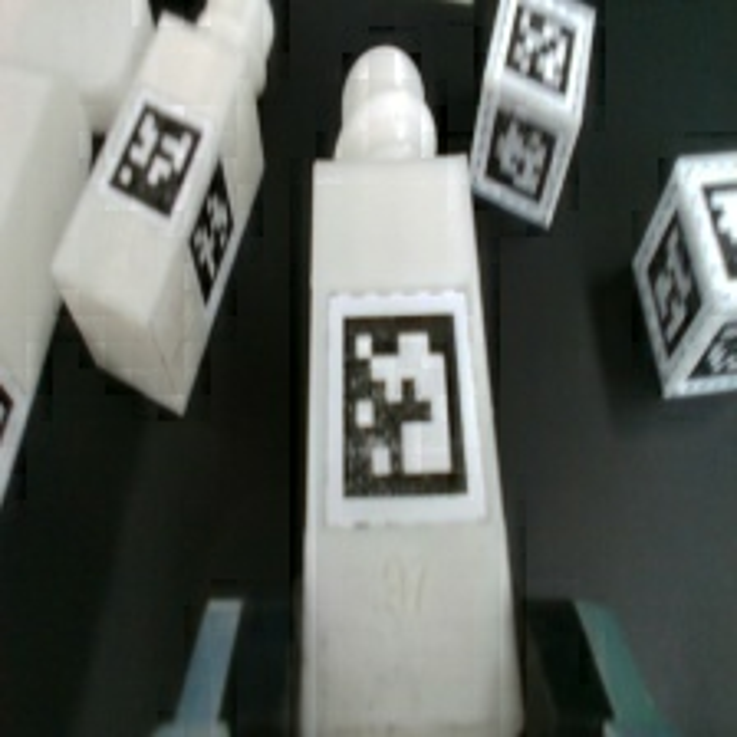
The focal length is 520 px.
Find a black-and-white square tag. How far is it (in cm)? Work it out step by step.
Position in the image: (156, 162)
Opposite edges: (125, 145), (185, 171)
Apparent size = √((185 − 125)² + (171 − 145)²) = 65 px
Physical size ≈ 1.8 cm
Distance from the camera = focal length × physical size / apparent size = 520 × 1.8 / 65 = 14.4 cm
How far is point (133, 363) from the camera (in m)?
0.15
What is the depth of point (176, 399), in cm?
15.4
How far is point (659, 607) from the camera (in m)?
0.15
